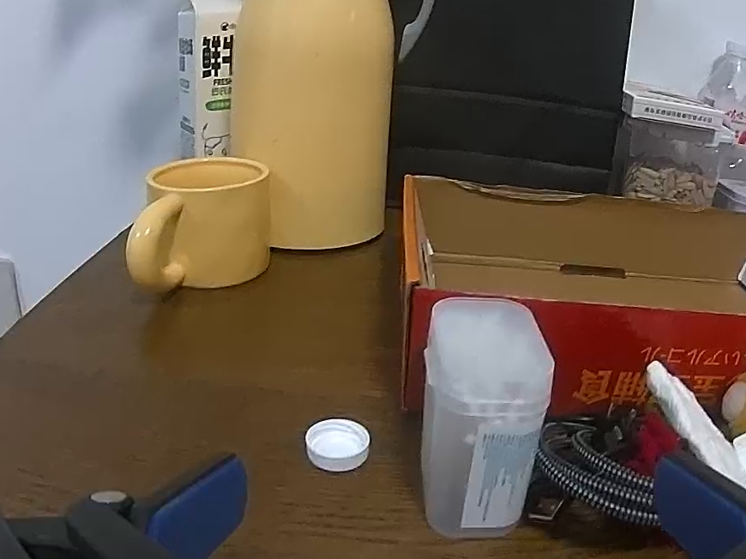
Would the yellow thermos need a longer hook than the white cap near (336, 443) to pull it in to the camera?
yes
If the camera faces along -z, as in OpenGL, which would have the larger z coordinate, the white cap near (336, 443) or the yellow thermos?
the white cap
